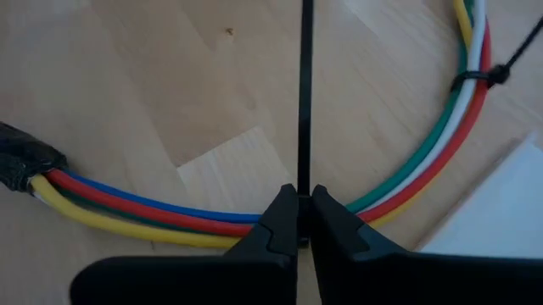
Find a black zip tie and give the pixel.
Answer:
(306, 93)

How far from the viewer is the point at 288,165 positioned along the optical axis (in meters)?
0.12

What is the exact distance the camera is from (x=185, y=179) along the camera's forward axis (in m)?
0.12

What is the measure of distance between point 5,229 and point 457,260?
145 mm

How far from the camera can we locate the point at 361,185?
0.387 feet

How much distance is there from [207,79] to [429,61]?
112mm

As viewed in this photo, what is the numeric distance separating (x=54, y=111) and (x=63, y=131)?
1.1cm

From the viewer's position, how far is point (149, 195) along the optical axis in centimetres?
11.2

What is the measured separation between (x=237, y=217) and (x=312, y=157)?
0.04 m

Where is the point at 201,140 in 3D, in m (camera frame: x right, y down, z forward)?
(-0.032, -0.006, 0.120)

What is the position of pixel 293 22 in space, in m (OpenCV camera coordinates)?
(0.010, -0.068, 0.143)

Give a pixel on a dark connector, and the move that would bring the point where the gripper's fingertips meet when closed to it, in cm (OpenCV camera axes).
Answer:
[20, 165], offset (-10.5, -1.4, -0.7)

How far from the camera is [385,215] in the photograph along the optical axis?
10.8cm

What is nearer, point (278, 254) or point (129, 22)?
point (278, 254)

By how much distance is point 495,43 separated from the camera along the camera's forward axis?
146 millimetres

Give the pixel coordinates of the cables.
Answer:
(254, 219)

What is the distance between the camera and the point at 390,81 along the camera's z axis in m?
0.14

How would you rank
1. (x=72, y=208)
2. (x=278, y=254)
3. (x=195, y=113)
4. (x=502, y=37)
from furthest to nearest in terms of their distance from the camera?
(x=502, y=37)
(x=195, y=113)
(x=72, y=208)
(x=278, y=254)

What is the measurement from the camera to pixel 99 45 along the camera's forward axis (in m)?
0.13
